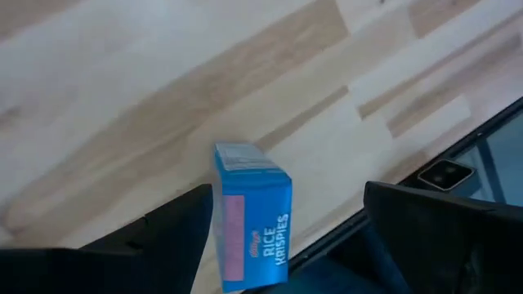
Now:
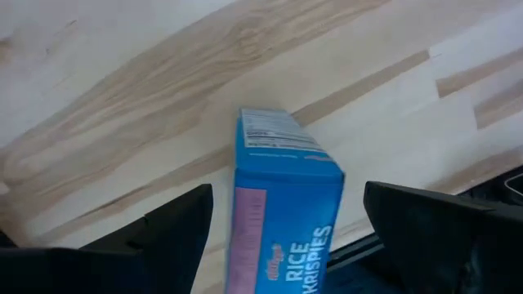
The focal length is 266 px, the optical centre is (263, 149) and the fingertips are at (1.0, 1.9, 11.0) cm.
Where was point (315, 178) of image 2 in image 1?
[271, 185]
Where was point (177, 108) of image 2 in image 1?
[163, 148]
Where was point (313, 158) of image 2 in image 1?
[271, 172]
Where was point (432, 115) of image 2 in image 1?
[358, 133]
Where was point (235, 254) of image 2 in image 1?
[227, 240]
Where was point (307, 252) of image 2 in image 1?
[275, 234]
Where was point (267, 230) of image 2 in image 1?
[247, 222]
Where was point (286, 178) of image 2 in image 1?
[254, 187]
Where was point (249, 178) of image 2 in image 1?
[231, 189]
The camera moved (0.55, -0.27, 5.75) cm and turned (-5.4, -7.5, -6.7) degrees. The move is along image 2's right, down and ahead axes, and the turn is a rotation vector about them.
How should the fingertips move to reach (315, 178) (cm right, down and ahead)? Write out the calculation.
Same point in image 1: (271, 185)
Lens distortion: small
With the camera's turn undone = (271, 185) rotated by (5.4, 7.5, 6.7) degrees = (303, 163)
Shift in y = 163 - 178 = -15 px
Pixels from centre = 163 - 149 = 14 px
Depth = (focal length × move down - pixels from centre × move ahead) / shift = (266 × (-0.27) - 14 × 5.75) / (-15) = (-71.82 - 80.5) / (-15) = -152.32 / (-15) = 10.2 cm
Right of the camera = (x - centre x) × depth / focal length = (315 - 263) × 10.2 / 266 = 2.0 cm
Down from the camera = (y - centre y) × depth / focal length = (178 - 149) × 10.2 / 266 = 1.1 cm
From the fingertips = (right, down, depth) - fingertips = (2.0, 1.1, 10.2) - (1.0, 1.9, 11.0) = (1.0, -0.8, -0.8) cm
Is that point where the fingertips would close? maybe
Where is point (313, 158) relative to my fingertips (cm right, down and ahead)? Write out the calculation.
Same point in image 1: (271, 172)
Lens distortion: small
With the camera's turn undone = (271, 172) rotated by (5.4, 7.5, 6.7) degrees = (305, 150)
Shift in x = 305 - 313 = -8 px, too small to triangulate
Depth by eye ≈ 11.3 cm
Right of the camera = (x - centre x) × depth / focal length = (313 - 263) × 11.3 / 266 = 2.1 cm
Down from the camera = (y - centre y) × depth / focal length = (158 - 149) × 11.3 / 266 = 0.4 cm
From the fingertips = (right, down, depth) - fingertips = (2.1, 0.4, 11.3) - (1.0, 1.9, 11.0) = (1.1, -1.5, 0.3) cm
Is that point where the fingertips would close? maybe
